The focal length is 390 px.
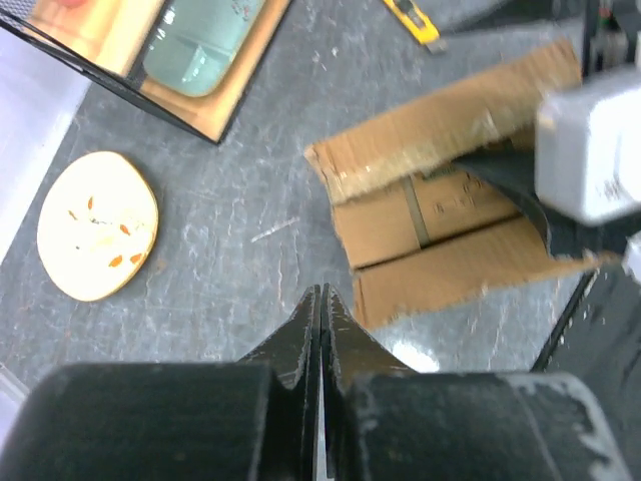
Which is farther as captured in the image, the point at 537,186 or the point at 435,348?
the point at 435,348

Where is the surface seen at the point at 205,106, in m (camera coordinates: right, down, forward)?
(-0.156, -0.175, 0.507)

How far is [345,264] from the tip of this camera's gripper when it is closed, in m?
0.298

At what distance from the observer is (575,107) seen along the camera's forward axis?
4.94 inches

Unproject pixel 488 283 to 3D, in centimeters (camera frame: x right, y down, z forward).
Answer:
(10.8, 2.7, 26.2)

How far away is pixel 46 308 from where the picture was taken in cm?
56.7

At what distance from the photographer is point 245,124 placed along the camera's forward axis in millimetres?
504

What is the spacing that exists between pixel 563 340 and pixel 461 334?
94 millimetres

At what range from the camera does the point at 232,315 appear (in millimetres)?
479

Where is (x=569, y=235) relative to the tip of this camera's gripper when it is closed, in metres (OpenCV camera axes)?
(0.128, -0.022, 0.053)

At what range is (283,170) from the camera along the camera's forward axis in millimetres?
481

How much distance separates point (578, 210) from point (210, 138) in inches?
17.52

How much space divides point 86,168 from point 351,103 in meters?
0.379

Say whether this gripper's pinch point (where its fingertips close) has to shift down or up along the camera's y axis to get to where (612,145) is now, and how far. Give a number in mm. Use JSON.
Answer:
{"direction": "up", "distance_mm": 48}

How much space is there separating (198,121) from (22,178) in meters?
0.318

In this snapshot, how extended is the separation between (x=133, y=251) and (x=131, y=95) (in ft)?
0.661

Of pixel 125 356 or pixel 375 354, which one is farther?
pixel 125 356

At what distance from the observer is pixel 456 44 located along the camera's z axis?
1.434 ft

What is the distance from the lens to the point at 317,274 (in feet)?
1.490

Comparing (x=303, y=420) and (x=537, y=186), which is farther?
(x=537, y=186)

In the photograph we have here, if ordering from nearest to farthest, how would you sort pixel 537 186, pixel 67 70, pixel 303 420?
pixel 303 420 < pixel 537 186 < pixel 67 70

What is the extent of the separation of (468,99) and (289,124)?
0.826 ft

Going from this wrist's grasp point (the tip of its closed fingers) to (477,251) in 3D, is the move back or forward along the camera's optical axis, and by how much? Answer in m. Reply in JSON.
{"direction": "forward", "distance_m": 0.130}

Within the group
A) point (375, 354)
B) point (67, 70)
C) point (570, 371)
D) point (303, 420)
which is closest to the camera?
point (303, 420)

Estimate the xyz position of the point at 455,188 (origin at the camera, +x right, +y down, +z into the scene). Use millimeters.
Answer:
(103, -42, 312)

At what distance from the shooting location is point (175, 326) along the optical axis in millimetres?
501

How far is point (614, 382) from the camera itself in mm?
357
